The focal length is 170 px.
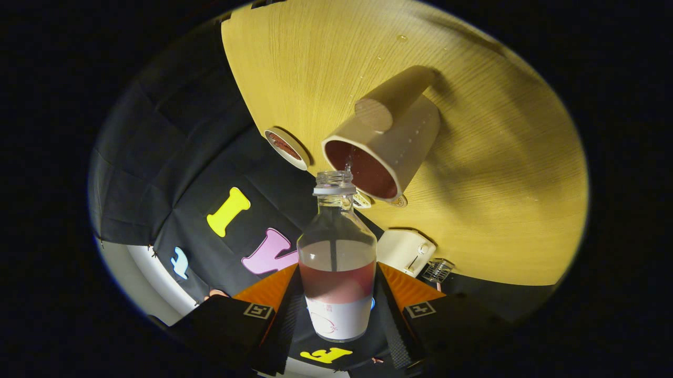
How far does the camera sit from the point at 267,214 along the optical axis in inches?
30.35

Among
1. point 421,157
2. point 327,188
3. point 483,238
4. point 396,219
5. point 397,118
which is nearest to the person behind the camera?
point 397,118

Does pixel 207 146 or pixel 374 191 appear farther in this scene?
pixel 207 146

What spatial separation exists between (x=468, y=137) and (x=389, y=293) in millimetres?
212

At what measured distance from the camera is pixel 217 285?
2.196 ft

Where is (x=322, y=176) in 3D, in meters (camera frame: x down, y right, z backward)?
(-0.015, -0.013, -0.119)

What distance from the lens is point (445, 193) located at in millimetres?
270

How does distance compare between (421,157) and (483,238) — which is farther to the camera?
(483,238)

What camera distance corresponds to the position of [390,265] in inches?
16.41

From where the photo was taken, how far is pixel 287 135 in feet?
1.571

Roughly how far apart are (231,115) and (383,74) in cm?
95.5

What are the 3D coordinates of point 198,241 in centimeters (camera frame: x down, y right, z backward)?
(31.1, -84.1, -71.6)

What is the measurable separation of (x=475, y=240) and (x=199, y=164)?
1303mm

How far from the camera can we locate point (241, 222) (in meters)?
0.756

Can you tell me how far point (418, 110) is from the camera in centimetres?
14.2

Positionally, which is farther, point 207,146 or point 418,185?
point 207,146

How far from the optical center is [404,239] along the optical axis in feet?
1.470

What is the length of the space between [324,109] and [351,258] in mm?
309

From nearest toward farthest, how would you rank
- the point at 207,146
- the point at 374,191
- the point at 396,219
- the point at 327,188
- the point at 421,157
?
the point at 327,188, the point at 421,157, the point at 374,191, the point at 396,219, the point at 207,146

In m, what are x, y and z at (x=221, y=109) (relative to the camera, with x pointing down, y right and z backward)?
(-0.538, -0.650, -0.646)

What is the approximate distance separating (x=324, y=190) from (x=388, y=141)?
0.213ft

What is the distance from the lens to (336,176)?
0.117 metres

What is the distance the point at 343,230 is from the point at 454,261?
0.556m
